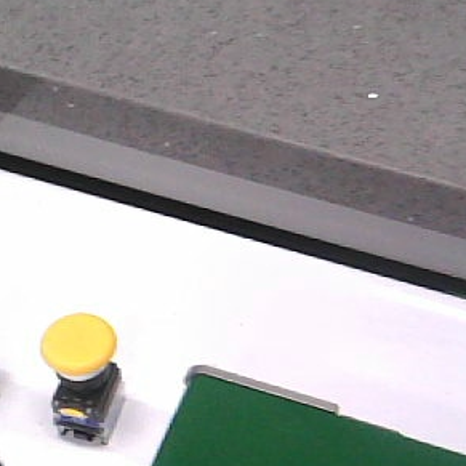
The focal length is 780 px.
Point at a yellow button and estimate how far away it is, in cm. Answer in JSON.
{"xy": [77, 346], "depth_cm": 39.5}
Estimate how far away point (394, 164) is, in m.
0.478
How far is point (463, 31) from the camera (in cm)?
58.5
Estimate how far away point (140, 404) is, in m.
0.463
